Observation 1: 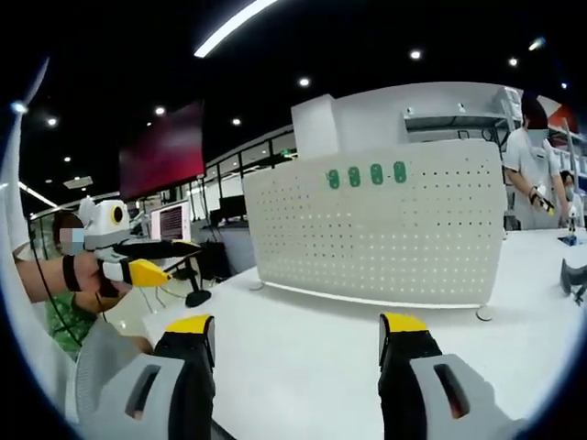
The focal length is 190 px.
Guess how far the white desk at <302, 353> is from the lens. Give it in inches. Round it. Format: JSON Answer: {"answer_in": 12}
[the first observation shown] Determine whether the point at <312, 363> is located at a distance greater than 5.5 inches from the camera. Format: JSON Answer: {"answer": true}
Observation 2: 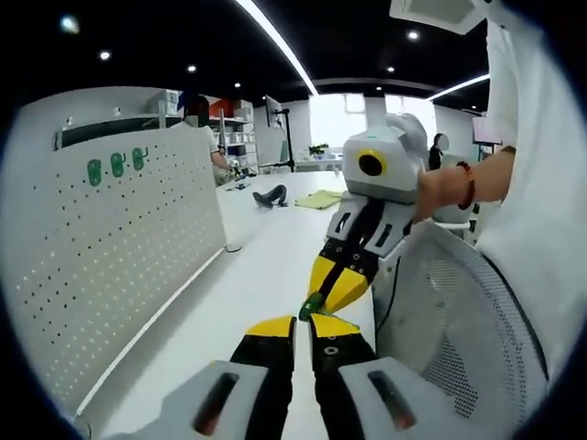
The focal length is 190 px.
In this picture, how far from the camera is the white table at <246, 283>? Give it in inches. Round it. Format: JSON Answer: {"answer_in": 17}
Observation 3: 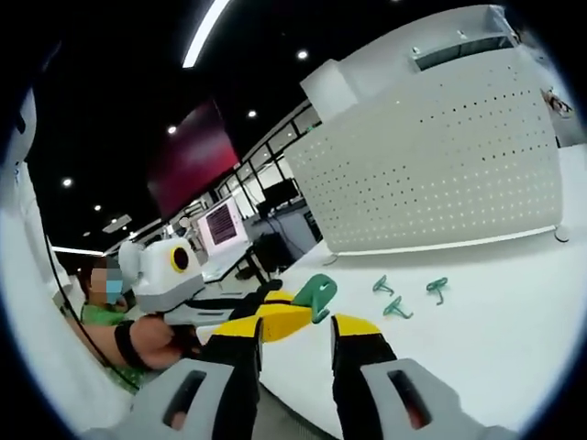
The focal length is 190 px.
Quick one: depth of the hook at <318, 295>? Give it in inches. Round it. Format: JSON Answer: {"answer_in": 6}
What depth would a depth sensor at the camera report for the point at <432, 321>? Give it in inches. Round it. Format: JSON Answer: {"answer_in": 9}
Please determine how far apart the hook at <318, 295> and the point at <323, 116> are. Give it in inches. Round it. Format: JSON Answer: {"answer_in": 119}
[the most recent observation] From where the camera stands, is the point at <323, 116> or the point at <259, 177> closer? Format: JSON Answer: {"answer": "point at <323, 116>"}
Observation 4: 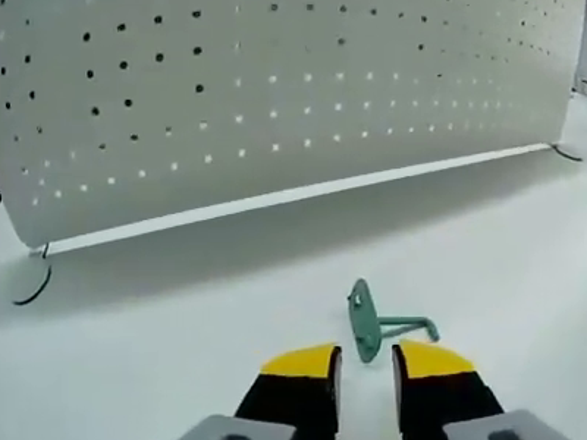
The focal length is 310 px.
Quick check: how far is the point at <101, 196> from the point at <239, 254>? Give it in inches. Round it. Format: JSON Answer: {"answer_in": 5}
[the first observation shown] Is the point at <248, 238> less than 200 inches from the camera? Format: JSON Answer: {"answer": true}
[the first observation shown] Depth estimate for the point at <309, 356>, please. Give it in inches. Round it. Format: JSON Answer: {"answer_in": 12}
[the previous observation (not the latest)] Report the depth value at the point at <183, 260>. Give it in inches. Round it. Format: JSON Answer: {"answer_in": 6}
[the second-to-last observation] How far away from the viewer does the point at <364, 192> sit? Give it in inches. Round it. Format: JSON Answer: {"answer_in": 18}
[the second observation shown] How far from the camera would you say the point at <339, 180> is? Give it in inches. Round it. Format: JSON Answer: {"answer_in": 57}
